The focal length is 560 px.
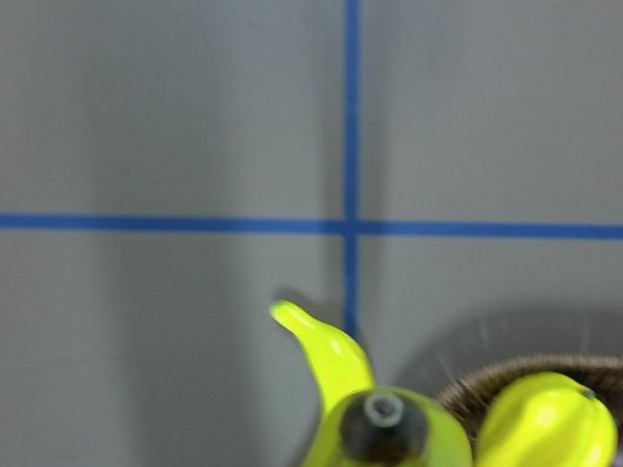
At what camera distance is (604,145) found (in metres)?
0.373

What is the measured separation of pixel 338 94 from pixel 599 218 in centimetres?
20.0

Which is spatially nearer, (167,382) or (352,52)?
(352,52)

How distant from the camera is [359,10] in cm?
36.5

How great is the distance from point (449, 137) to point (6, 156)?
0.968ft

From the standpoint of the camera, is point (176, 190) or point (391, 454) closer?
point (391, 454)

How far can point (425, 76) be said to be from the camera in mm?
370

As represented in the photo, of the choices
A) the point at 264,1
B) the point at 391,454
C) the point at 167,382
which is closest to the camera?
the point at 391,454

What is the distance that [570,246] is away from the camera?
0.381 m

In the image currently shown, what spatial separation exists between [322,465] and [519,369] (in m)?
0.276

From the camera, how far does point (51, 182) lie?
379 mm

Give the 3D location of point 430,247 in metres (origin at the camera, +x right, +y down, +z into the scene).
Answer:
(0.082, 0.010, 0.382)

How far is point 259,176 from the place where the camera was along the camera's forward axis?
378 millimetres

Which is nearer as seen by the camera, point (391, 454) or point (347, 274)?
point (391, 454)

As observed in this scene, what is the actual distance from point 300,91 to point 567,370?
10.01 inches

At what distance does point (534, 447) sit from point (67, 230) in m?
0.328

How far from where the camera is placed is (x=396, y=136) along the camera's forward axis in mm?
374

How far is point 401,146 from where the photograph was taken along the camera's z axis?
0.375 meters

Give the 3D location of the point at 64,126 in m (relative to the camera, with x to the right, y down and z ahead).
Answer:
(-0.162, -0.071, 0.375)

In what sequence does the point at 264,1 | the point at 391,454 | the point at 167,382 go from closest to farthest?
the point at 391,454 → the point at 264,1 → the point at 167,382

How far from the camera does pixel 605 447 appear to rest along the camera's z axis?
320 millimetres

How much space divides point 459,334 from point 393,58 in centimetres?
19.5

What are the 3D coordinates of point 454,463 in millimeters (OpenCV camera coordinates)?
(31, 50, 121)
